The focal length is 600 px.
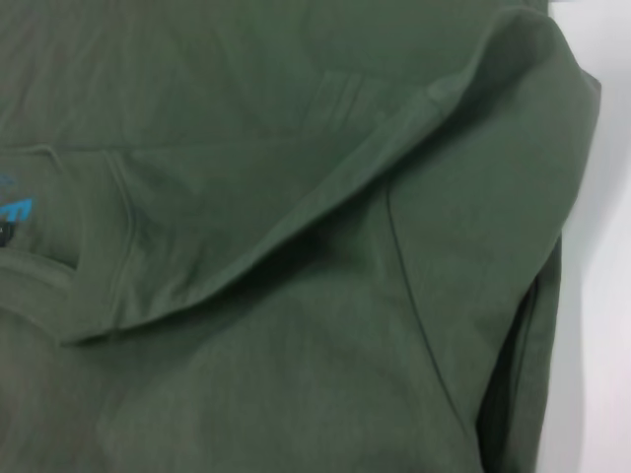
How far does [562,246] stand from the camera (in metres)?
0.23

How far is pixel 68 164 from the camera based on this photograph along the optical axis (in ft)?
1.05

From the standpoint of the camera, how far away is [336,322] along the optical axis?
0.23 metres

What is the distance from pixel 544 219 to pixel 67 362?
208 mm

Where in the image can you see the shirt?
(247,196)

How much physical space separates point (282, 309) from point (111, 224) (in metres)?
0.11

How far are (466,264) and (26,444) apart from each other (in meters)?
0.20

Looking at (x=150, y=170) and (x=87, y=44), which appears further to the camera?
(x=87, y=44)

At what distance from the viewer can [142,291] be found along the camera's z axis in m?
0.27

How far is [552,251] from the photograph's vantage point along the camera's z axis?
0.732ft

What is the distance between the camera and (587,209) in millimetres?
233

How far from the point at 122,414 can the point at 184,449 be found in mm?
35

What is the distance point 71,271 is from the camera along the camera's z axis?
28.7cm

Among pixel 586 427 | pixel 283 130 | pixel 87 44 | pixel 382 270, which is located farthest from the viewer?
pixel 87 44

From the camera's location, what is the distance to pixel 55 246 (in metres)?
0.30

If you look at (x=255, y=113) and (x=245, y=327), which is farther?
(x=255, y=113)

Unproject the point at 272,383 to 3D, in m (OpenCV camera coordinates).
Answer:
(-0.019, 0.055, 0.228)

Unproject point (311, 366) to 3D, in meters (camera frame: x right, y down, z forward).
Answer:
(-0.004, 0.048, 0.226)
